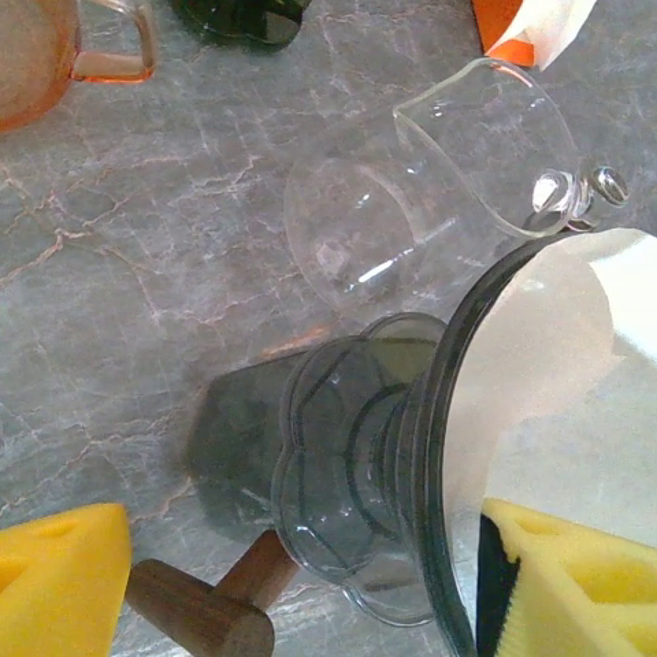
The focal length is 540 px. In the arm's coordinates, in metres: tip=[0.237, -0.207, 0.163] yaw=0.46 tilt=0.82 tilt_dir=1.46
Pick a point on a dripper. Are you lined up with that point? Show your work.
Dripper: pixel (334, 479)
Spot straight below the gripper: (116, 483)
Gap right in the picture: about 0.046 m
Gap up in the picture: about 0.004 m
Picture right, in the arm's axes = (cos(yaw), sin(yaw)) = (cos(0.46), sin(0.46)) = (0.896, 0.444)
Picture up, in the arm's axes = (-sin(yaw), cos(yaw)) = (-0.444, 0.896)
Move = gap right * picture right + gap up * picture up = 0.046 * (0.896, 0.444) + 0.004 * (-0.444, 0.896) = (0.039, 0.024) m
Goal = tip + move = (0.237, -0.207) + (0.039, 0.024) = (0.276, -0.183) m
Distance to move = sqrt(0.039^2 + 0.024^2) = 0.046 m
Lined up (within 0.02 m)? 0.046 >= 0.02, so no
